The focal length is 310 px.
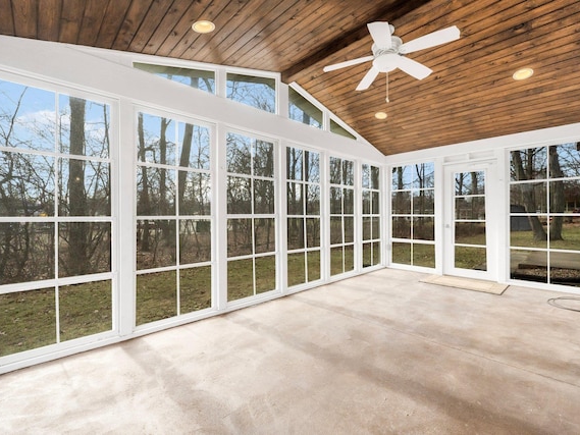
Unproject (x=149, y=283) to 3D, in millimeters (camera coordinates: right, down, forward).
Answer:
(-1486, 703, 3285)

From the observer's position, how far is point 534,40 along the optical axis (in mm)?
3059

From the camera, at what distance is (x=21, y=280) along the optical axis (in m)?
2.59

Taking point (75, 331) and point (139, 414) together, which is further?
point (75, 331)

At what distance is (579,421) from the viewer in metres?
1.80

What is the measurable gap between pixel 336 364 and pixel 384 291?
2452 millimetres

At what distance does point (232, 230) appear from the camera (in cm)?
395

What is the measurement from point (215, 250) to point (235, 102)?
74.8 inches

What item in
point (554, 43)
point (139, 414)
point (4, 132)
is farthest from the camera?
point (554, 43)

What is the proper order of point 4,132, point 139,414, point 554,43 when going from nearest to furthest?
point 139,414 → point 4,132 → point 554,43

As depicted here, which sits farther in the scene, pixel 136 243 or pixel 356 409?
pixel 136 243

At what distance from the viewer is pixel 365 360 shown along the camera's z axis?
258 cm

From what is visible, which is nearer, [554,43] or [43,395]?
[43,395]

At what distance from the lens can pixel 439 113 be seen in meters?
4.72

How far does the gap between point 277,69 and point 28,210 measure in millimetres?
3292

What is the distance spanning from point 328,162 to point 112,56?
133 inches

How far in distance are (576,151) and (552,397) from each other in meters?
4.08

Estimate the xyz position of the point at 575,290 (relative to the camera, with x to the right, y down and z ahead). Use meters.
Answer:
(4.21, 1.08, 4.45)

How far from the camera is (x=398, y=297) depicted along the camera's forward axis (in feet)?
14.4

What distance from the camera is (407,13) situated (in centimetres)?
286

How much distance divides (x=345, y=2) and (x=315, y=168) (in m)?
2.65

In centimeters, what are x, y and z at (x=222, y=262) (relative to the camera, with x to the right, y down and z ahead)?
(-83, 56, 381)

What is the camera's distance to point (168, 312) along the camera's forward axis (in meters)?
3.43
